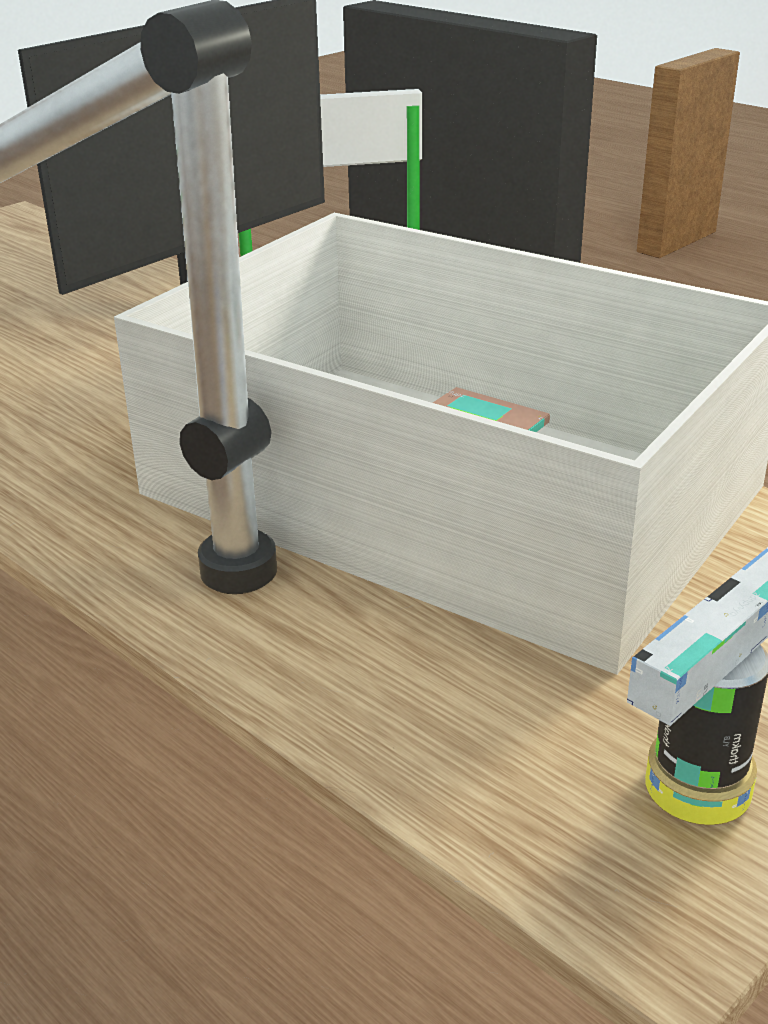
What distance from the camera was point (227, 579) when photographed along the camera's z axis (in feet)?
3.972

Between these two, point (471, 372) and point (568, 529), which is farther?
point (471, 372)

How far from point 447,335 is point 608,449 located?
0.254 m

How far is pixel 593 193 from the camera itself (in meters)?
4.678

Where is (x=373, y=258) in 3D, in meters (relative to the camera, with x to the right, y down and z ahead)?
(-0.013, -0.325, 1.544)

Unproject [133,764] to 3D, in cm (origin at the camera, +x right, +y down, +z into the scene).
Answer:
(-43.0, 43.3, 206.3)

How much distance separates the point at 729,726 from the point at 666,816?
0.358 ft

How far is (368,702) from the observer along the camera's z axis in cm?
108.2

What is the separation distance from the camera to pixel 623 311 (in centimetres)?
137.6

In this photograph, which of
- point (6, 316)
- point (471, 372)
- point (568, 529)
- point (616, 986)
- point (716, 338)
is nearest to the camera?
point (616, 986)

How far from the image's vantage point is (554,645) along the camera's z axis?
1.136 metres

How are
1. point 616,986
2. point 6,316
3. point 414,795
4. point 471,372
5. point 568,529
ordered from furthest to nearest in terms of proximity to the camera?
1. point 6,316
2. point 471,372
3. point 568,529
4. point 414,795
5. point 616,986

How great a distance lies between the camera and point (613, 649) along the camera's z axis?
1097 mm

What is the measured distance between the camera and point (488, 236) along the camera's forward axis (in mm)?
3290

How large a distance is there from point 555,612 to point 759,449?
36.4 cm

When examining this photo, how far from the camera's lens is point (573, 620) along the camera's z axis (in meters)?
1.108

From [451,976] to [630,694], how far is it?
39.24 inches

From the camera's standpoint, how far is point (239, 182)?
5.838 ft

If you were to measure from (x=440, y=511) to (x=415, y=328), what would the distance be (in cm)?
48.0

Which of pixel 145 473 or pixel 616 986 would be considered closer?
pixel 616 986

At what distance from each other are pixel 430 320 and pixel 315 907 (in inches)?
35.13

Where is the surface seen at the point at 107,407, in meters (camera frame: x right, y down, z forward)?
(-0.364, -0.137, 1.582)

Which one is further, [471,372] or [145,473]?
[471,372]
